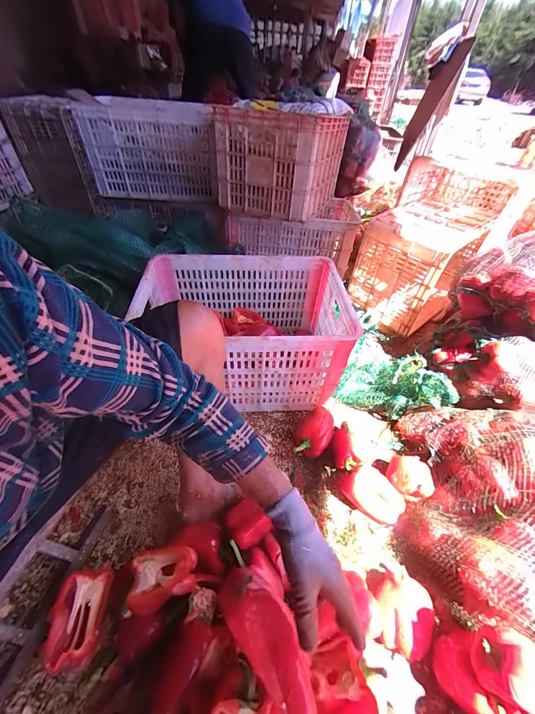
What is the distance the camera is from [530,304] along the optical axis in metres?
0.703

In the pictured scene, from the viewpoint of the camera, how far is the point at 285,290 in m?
0.899

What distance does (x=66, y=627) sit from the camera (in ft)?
1.469

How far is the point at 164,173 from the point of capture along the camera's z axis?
1.074m

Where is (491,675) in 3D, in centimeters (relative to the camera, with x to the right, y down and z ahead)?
(29.5, 41.9, 37.2)

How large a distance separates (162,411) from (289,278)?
0.650m

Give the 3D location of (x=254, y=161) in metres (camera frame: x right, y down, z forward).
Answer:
(-0.041, -0.608, 0.882)

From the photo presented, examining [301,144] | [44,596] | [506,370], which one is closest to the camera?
[44,596]

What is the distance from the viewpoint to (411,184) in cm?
105.1

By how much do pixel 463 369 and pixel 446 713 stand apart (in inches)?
25.67

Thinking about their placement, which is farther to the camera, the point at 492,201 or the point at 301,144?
the point at 492,201

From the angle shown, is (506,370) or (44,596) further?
(506,370)

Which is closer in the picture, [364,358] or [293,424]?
[293,424]

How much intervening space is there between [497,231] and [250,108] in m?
0.906

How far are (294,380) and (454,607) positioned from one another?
1.628ft

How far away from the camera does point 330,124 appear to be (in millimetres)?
825

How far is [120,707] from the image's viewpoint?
433 millimetres

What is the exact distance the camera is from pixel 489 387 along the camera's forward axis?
703 mm

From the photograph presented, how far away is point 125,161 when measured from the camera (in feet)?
3.411

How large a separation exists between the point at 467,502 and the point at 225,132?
3.678ft

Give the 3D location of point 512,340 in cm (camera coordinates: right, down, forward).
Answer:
(61.2, -4.2, 70.7)

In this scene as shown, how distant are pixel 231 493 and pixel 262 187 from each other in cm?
90.4

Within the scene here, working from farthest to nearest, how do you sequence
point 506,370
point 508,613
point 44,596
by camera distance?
1. point 506,370
2. point 44,596
3. point 508,613
